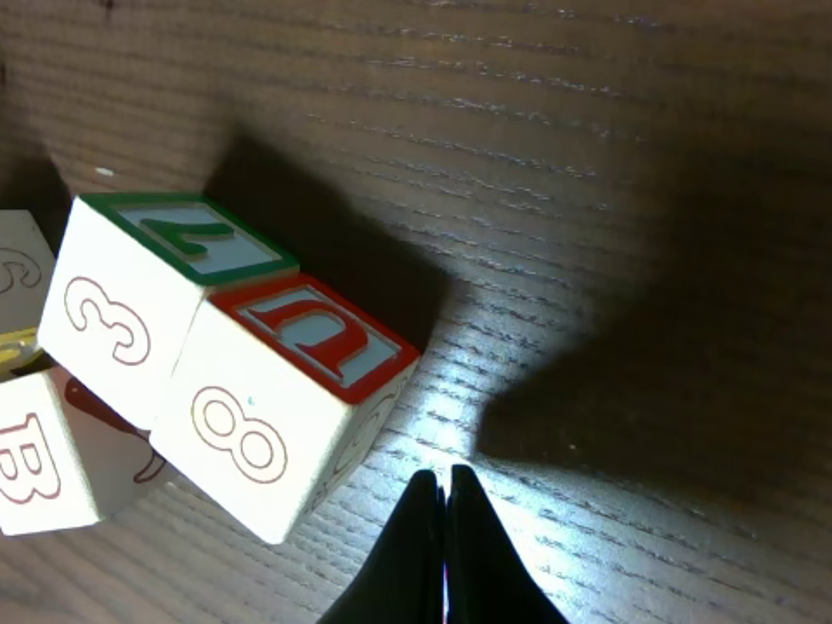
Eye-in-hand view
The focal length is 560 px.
If I'm the end effector, what's the offset to the block at (293, 366) from my fingertips, in centimetres? Answer: 2.0 cm left, then 3.0 cm up, then 0.1 cm back
